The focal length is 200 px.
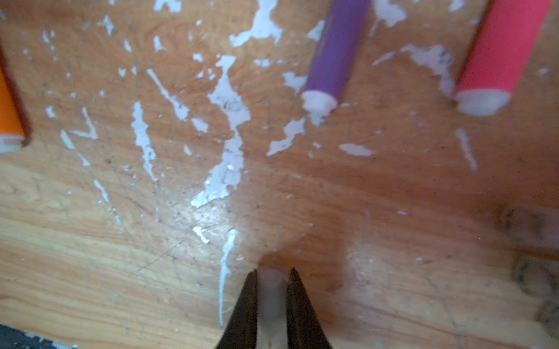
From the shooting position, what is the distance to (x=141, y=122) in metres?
0.100

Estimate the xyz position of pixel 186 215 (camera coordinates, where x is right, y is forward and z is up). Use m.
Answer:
(-0.045, 0.101, -0.023)

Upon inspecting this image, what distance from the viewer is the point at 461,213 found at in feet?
0.290

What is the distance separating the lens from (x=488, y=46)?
0.075 metres

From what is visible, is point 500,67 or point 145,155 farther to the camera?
point 145,155

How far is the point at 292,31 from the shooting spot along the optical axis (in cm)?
8.9

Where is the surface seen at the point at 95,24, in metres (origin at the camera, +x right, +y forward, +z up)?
(-0.089, 0.098, 0.068)

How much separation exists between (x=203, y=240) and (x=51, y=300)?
101 millimetres

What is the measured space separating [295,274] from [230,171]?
5.5 cm

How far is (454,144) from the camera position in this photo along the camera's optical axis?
0.087 m

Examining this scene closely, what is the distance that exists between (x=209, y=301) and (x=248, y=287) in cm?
3.9

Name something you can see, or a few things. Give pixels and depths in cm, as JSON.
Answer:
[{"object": "pink pen", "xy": [498, 54], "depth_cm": 7.3}, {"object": "translucent pen cap", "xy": [271, 290], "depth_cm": 7.9}, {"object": "purple pen", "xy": [335, 51], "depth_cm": 7.7}]

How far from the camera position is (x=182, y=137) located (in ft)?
0.322

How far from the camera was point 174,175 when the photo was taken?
100mm

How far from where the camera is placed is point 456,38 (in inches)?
3.27

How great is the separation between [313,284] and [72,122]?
0.148 m
